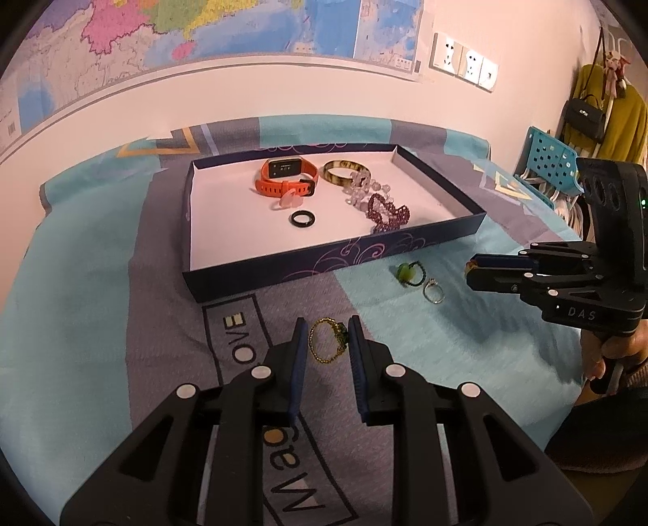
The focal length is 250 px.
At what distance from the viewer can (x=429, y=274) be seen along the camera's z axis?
204 mm

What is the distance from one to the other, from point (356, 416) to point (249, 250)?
0.147 m

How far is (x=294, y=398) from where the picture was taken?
73 mm

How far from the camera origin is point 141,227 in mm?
203

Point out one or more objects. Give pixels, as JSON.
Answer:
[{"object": "gold chain ring", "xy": [327, 341]}]

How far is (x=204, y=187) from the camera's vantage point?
0.847 feet

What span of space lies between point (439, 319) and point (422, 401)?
0.405ft

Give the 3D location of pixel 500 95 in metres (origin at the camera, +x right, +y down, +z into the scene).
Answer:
(0.495, -0.471, 0.455)

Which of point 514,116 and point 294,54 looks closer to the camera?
point 294,54

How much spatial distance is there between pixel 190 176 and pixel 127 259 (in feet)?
0.367

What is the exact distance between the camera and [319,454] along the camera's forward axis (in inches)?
3.99

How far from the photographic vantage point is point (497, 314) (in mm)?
179

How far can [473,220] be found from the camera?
230mm

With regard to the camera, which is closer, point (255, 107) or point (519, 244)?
point (519, 244)

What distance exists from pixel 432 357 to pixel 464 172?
37.9 centimetres

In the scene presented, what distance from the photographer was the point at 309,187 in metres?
0.252

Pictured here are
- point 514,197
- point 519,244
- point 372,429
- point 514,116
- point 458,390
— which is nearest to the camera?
point 458,390

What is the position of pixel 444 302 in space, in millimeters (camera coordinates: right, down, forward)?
(96, 33, 184)
